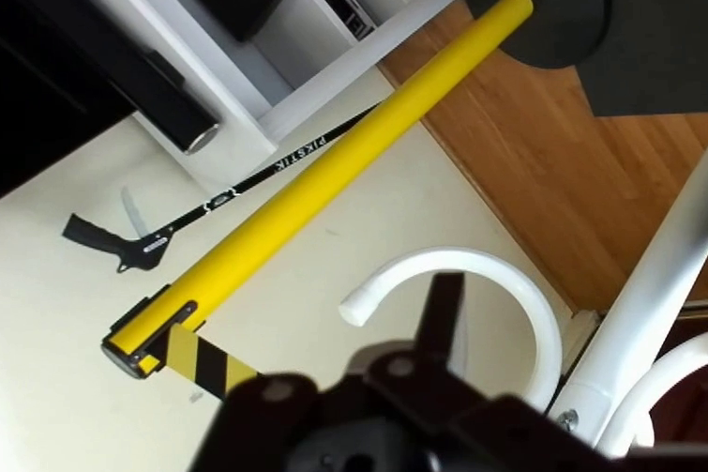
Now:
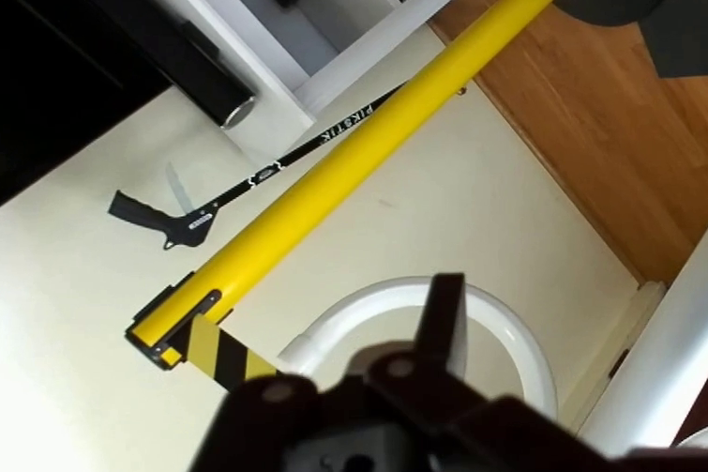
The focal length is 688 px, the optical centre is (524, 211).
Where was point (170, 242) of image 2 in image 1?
[124, 265]
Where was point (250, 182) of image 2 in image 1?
[206, 208]
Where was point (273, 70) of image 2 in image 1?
[238, 99]
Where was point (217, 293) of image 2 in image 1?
[193, 304]
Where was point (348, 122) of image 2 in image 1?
[302, 152]
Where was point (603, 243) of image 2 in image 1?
[539, 274]
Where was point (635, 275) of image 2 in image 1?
[569, 304]
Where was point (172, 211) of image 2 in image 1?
[127, 235]
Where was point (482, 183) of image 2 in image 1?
[425, 215]
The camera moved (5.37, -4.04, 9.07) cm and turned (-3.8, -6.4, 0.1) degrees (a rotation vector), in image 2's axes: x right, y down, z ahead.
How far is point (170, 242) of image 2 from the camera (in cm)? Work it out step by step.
Same point in image 1: (124, 265)
Lens distortion: small
Corrected for the turn = (124, 265) rotated by (3.8, 6.4, -0.1) degrees = (222, 218)
Disparity in x = 222 − 170 = 52 px
Pixels from centre = 222 − 524 = -302 px
Depth = (focal length × move right − pixels from centre × move ahead) / disparity = (688 × 5.37 − (-302) × 9.07) / 52 = (3694.56 − (-2739.14)) / 52 = 6433.7 / 52 = 123.7 cm
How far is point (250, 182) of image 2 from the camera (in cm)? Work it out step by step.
Same point in image 1: (206, 208)
Lens distortion: small
Corrected for the turn = (206, 208) rotated by (3.8, 6.4, -0.1) degrees = (294, 164)
Disparity in x = 294 − 250 = 44 px
Pixels from centre = 294 − 524 = -230 px
Depth = (focal length × move right − pixels from centre × move ahead) / disparity = (688 × 5.37 − (-230) × 9.07) / 44 = (3694.56 − (-2086.1)) / 44 = 5780.66 / 44 = 131.4 cm
